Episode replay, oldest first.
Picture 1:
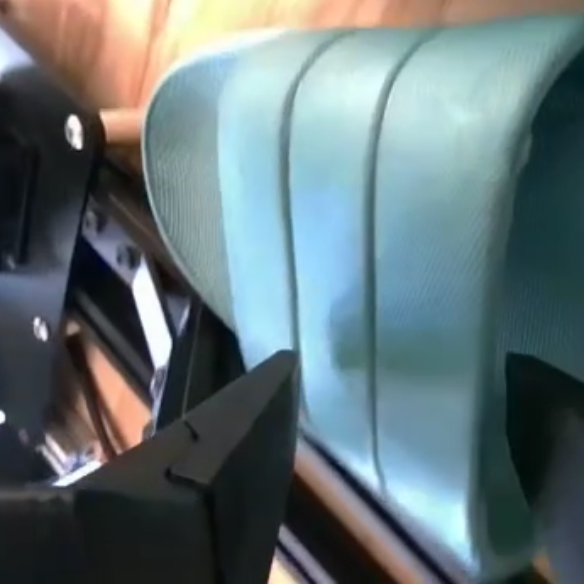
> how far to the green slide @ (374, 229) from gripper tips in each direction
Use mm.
left by 8 / up by 32 / back by 7
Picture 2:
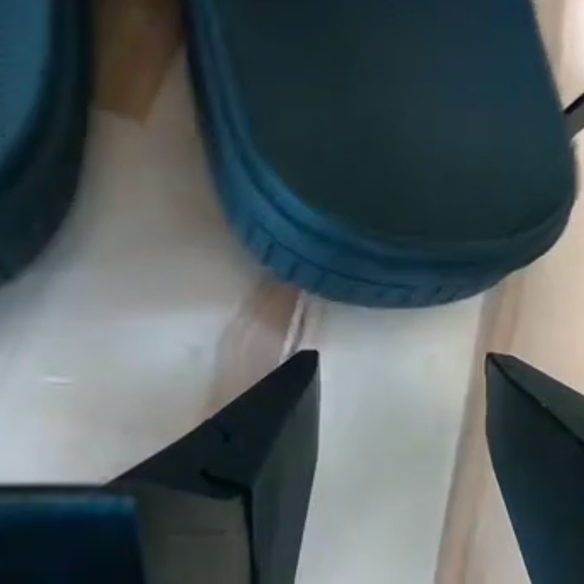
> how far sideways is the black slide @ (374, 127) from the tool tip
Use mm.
left by 8
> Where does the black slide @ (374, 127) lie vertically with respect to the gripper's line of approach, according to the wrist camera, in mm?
up by 48
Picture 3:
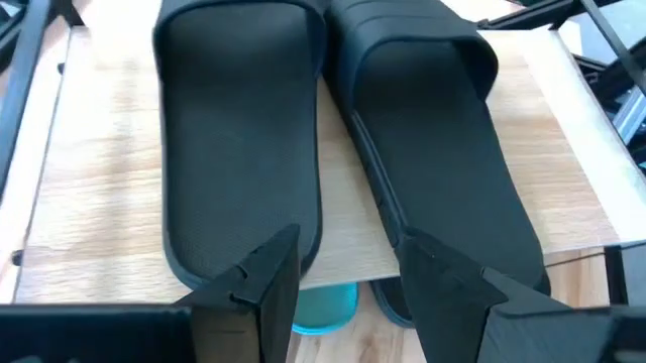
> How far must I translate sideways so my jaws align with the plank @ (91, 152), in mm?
left by 153
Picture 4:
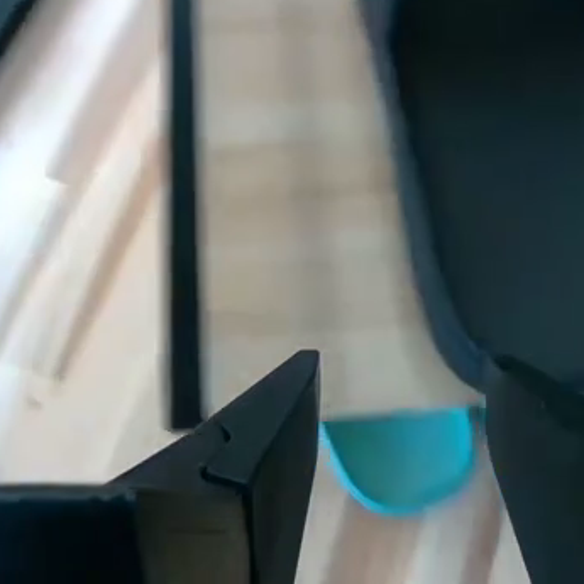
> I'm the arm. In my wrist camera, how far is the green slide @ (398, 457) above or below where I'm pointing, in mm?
down by 143
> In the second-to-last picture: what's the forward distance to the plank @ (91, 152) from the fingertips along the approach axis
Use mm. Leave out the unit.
94
